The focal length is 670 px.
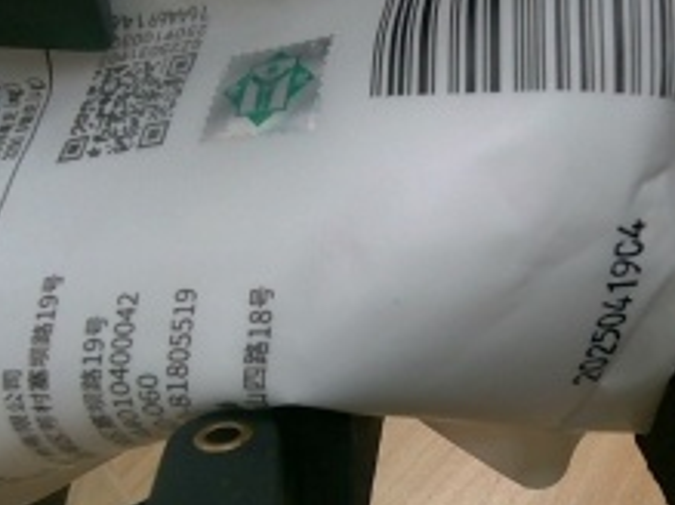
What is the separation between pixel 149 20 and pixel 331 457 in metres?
0.051

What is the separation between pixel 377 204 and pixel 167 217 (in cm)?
2.2

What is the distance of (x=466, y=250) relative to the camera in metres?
0.059

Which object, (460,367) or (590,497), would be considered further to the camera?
(590,497)

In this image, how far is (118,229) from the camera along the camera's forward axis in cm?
7.2

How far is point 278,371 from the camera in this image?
0.064m

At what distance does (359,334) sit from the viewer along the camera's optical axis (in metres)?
0.061

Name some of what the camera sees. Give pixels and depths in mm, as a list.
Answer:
- pouch (297, 183): 67 mm

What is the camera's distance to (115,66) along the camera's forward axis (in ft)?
0.255

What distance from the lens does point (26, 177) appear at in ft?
0.251

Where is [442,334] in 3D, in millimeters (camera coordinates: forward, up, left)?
(60, -7, -10)

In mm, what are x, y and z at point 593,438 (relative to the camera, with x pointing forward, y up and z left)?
(197, -58, -80)

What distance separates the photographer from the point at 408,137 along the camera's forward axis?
0.207 feet

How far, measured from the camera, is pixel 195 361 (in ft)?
0.216

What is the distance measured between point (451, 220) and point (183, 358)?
2.9 centimetres

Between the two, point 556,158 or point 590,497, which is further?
point 590,497

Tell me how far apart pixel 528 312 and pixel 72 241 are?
0.152 ft
